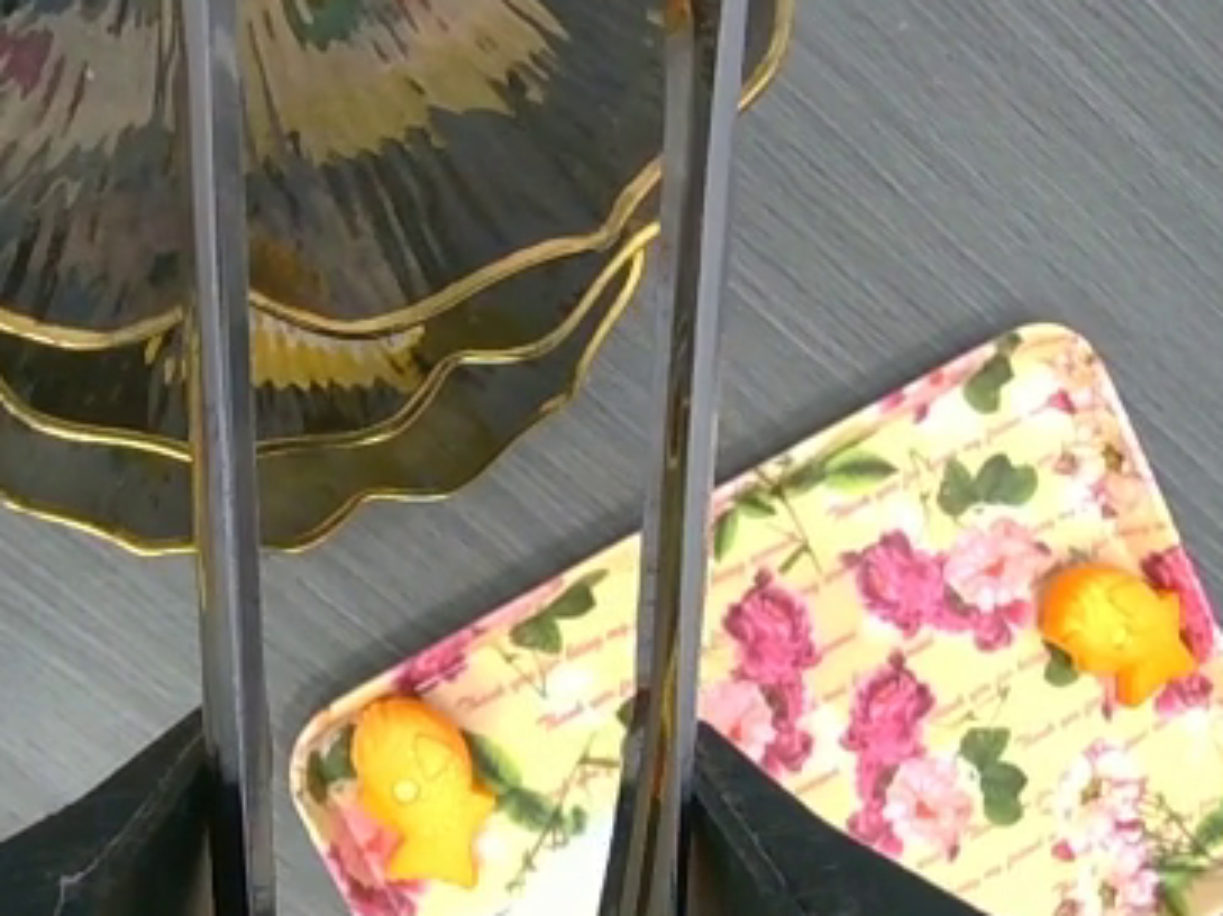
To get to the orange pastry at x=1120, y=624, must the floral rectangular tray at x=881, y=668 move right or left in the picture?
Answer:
Right.
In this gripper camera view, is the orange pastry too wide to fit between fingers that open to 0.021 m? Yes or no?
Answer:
Yes.
